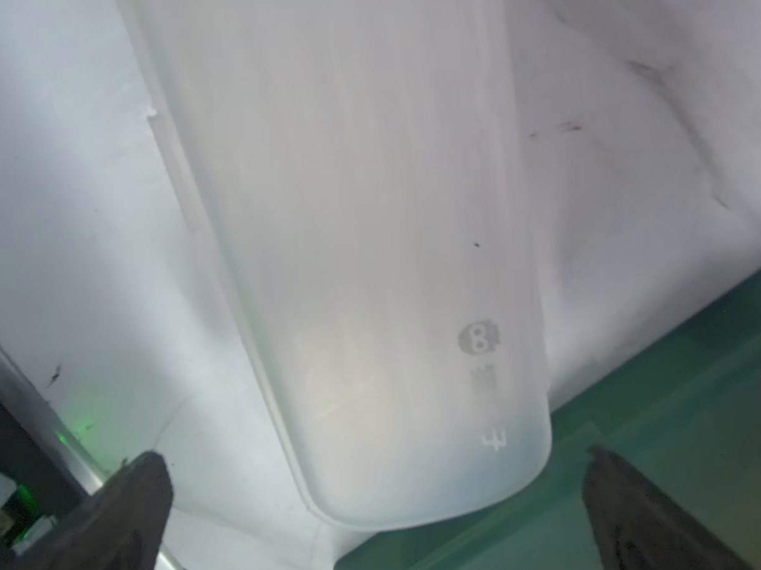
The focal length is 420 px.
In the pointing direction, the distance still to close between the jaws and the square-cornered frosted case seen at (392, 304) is three centimetres.
